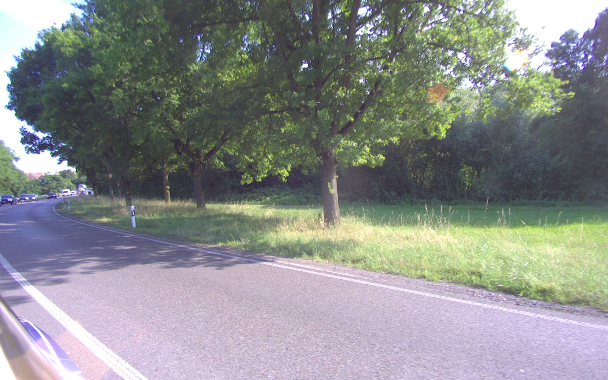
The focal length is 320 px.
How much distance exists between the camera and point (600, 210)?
748 inches

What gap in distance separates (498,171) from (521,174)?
59.9 inches

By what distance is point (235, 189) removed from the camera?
4213cm

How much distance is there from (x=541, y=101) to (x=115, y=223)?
1929 cm

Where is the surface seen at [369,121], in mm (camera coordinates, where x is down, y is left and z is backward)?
(-3122, -3335, -14952)

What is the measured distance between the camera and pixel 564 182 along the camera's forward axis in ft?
77.6

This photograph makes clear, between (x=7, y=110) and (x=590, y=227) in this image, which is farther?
(x=7, y=110)

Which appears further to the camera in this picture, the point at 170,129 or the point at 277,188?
the point at 277,188

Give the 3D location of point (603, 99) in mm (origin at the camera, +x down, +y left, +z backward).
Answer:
(-7200, -25161, -26156)

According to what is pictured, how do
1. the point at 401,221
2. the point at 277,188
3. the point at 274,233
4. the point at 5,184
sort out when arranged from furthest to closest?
the point at 5,184 → the point at 277,188 → the point at 401,221 → the point at 274,233

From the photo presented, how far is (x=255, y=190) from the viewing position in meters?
39.6

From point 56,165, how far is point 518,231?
55.8 metres

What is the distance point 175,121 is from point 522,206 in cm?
2495

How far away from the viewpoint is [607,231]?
13.0m

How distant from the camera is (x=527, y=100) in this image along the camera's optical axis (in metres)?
8.47

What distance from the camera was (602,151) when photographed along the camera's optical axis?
24.2 meters

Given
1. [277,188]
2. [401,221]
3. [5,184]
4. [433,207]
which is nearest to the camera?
[401,221]

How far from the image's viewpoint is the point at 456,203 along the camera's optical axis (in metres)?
25.6

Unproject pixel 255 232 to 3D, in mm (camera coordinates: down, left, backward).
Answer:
(1572, 1640, -11818)

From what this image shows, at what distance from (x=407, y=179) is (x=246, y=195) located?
19128mm

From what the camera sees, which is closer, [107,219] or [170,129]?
[107,219]

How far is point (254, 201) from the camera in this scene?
120 ft

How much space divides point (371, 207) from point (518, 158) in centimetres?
1312
